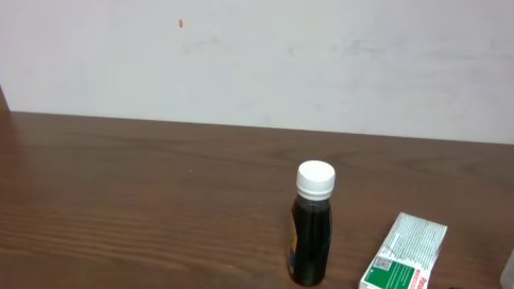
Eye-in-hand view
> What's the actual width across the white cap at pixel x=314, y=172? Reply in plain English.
Just about 2.8cm.
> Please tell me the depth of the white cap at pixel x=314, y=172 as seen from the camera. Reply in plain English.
Somewhere near 26.7cm.
